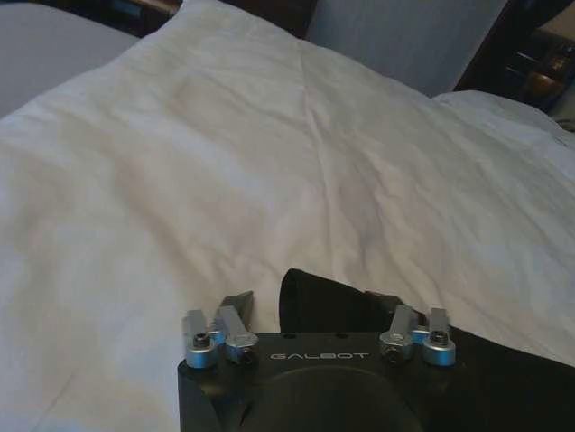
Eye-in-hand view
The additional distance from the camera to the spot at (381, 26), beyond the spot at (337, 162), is 103.4 in.
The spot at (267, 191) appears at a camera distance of 12.4 in.
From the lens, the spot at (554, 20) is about 77.1 in away.
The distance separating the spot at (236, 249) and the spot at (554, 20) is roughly 99.5 in.
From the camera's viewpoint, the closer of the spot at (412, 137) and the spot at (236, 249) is the spot at (236, 249).
